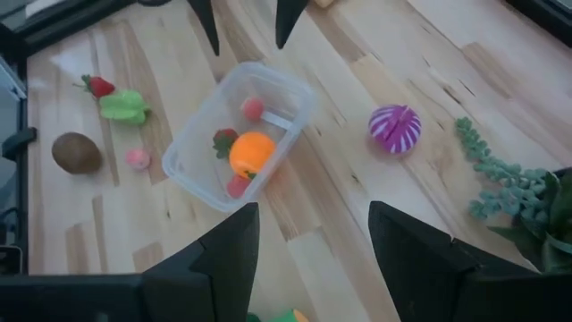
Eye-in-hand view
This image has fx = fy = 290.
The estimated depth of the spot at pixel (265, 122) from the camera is 0.387 meters.
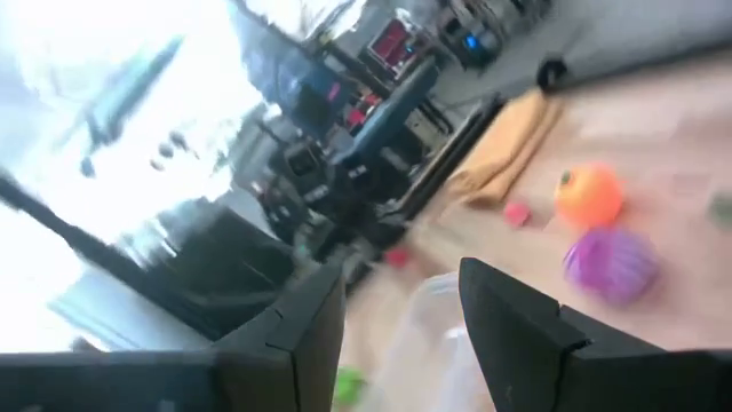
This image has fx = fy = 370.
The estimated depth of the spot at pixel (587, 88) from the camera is 0.524 meters.
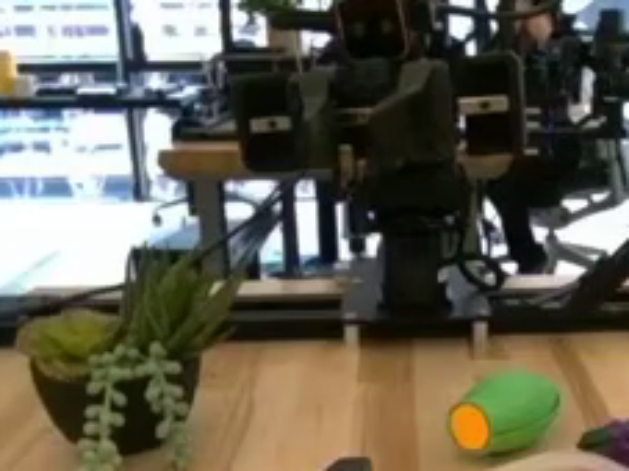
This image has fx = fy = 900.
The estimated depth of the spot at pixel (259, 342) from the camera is 0.766 meters.
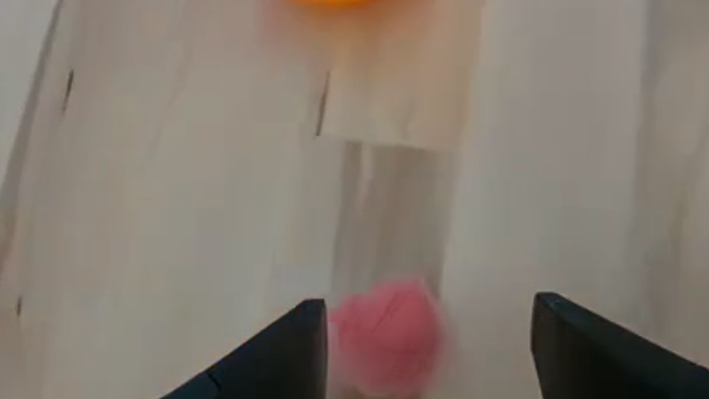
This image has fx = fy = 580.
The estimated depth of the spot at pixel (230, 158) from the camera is 0.163 meters.
